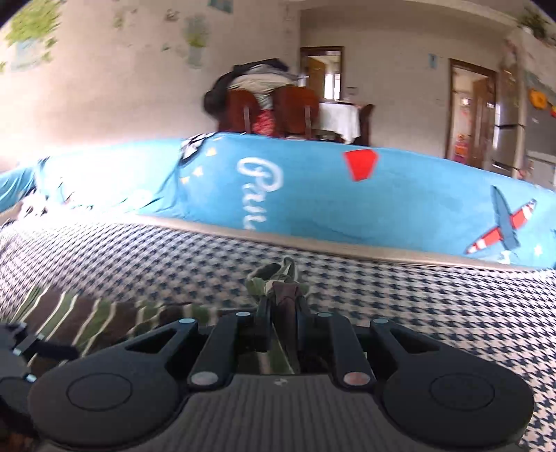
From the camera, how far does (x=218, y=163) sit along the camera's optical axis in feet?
1.522

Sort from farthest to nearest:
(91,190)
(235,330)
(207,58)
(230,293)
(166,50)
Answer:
(207,58), (166,50), (91,190), (230,293), (235,330)

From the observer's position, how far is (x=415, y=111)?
3.133 m

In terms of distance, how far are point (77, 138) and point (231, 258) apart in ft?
4.081

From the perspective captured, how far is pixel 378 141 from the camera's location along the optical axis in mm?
3536

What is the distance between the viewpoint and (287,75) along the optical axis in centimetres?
150.4

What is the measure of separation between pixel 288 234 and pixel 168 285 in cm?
22.0

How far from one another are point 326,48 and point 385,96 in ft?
4.057

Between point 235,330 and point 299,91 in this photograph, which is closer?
point 235,330

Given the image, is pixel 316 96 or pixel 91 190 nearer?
pixel 91 190

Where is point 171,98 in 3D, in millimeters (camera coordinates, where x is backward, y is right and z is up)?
(-1424, -721, 946)

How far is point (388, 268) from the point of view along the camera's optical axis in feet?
1.202

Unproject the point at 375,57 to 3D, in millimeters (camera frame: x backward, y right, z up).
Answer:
(-3016, 1448, 2789)

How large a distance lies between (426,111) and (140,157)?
3.995 meters

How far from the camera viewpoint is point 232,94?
1567 mm

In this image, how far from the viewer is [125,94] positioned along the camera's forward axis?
1.115m

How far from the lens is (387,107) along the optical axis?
10.786 ft

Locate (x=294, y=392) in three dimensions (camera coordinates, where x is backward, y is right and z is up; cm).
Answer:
(-5.2, 0.3, -3.4)

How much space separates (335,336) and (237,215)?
409 millimetres

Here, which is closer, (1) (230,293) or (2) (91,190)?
(1) (230,293)

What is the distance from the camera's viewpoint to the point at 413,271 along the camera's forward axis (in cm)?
35.6

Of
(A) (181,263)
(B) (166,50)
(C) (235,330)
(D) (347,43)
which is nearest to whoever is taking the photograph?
(C) (235,330)

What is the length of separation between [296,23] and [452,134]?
9.178 ft
